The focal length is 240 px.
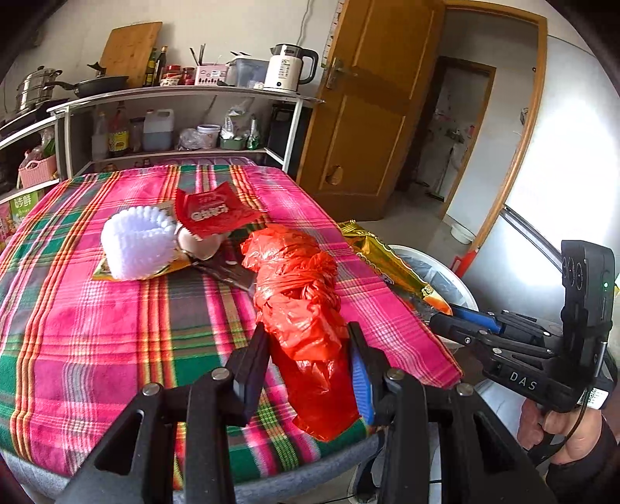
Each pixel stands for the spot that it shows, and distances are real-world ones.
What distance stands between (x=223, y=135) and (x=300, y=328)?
49.68 inches

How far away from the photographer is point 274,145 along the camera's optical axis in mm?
1175

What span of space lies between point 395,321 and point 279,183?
36.5cm

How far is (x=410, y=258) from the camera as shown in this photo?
0.471m

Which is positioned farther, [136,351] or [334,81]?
[334,81]

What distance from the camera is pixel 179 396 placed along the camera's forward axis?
66 mm

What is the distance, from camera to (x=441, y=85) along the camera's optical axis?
77.40 inches

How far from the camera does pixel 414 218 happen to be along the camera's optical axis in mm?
2074

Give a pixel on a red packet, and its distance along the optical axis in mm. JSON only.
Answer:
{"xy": [213, 211], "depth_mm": 239}

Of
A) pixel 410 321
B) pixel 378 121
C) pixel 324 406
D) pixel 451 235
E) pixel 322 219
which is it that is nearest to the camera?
pixel 324 406

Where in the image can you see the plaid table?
(97,330)

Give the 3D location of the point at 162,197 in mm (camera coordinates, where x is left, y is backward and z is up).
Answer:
(237, -331, 114)

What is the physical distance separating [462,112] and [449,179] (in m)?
1.132

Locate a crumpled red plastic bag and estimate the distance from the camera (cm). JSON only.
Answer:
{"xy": [302, 295], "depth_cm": 10.7}

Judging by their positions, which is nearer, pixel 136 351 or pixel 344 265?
pixel 136 351

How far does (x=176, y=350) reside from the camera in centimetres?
15.5

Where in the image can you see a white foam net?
[140, 242]

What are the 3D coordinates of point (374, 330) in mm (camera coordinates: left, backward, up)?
(-66, -219, -62)

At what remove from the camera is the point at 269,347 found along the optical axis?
102mm

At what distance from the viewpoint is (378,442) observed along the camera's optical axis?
0.452ft

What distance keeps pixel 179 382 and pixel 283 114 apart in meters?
1.423
